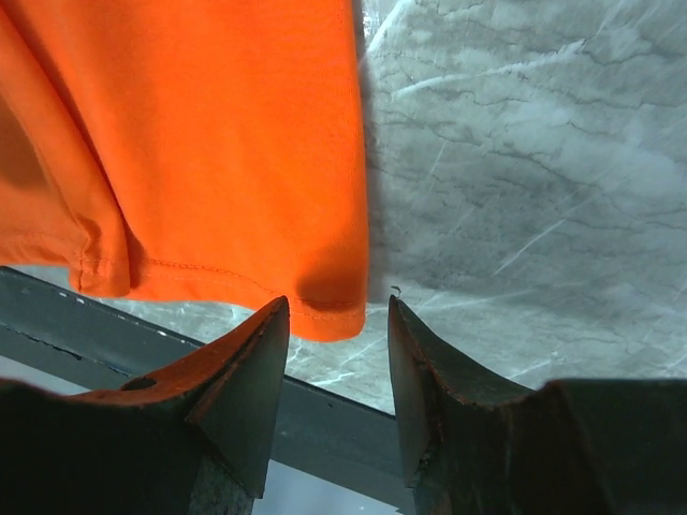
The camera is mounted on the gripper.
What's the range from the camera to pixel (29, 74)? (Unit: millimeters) 134 mm.
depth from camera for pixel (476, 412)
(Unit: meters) Roughly 0.043 m from the viewpoint.
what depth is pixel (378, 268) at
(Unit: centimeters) About 16.3 cm from the camera.
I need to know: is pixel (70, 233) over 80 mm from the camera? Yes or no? Yes.
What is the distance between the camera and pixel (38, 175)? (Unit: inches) Somewhere near 6.8 in.
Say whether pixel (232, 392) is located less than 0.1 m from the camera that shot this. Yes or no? Yes.
